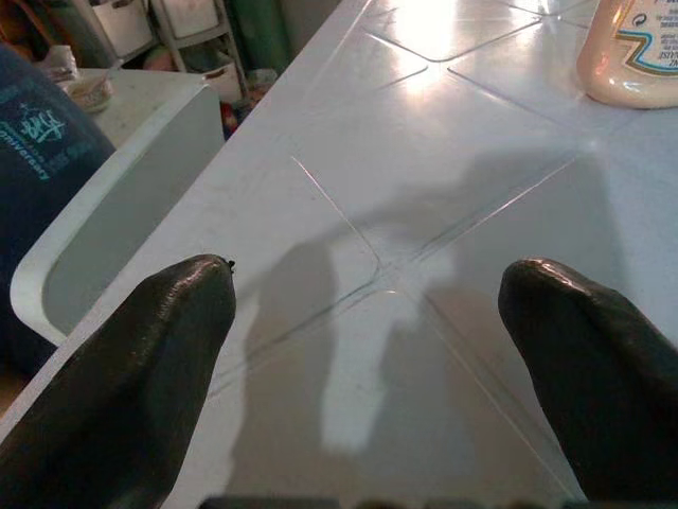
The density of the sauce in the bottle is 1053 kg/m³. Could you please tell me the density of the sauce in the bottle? 1053 kg/m³
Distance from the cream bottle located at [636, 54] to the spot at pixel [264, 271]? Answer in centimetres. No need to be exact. 18 cm
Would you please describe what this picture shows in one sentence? Two dark gripper fingers reach over a shiny white tiled surface with a cream-coloured bottle at the upper right, while a white piece of furniture, dark blue fabric and some shelving are visible at the left.
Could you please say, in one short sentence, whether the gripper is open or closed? The gripper is open.
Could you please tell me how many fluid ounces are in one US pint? 16 US fluid ounces
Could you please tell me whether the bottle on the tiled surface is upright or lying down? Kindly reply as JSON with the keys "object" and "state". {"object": "bottle", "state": "upright"}
